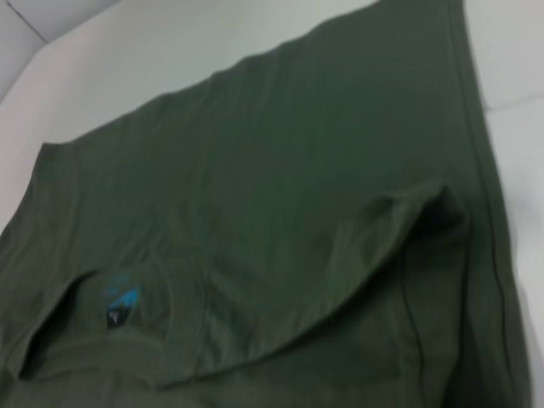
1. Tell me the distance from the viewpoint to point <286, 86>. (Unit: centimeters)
46.4cm or so.
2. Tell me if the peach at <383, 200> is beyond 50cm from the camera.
I can't see the peach here.
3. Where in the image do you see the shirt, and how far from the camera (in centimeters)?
<256, 213>, 37.1cm
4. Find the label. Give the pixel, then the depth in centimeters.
<120, 304>, 38.6cm
